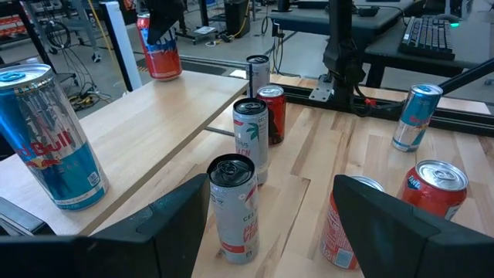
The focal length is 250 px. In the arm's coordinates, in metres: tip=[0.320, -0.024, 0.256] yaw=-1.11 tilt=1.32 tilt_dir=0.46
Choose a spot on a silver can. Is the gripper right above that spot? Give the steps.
Silver can: at (249, 107)
Going straight down, the gripper lands: below the image
Offset right in the image ≈ -0.009 m
Offset up in the image ≈ 0.277 m
Image right, in the arm's axes = (cos(yaw), sin(yaw)) = (cos(-1.11), sin(-1.11)) = (0.445, -0.896)
Image up, in the arm's axes = (-sin(yaw), cos(yaw)) = (0.896, 0.445)
Move = offset right * image right + offset up * image up = -0.009 * (0.445, -0.896) + 0.277 * (0.896, 0.445) = (0.244, 0.131) m
Target = tip + move = (0.320, -0.024) + (0.244, 0.131) = (0.564, 0.107) m
Length of the move = sqrt(0.244^2 + 0.131^2) = 0.277 m
Lined up (within 0.02 m)? 0.277 >= 0.02, so no
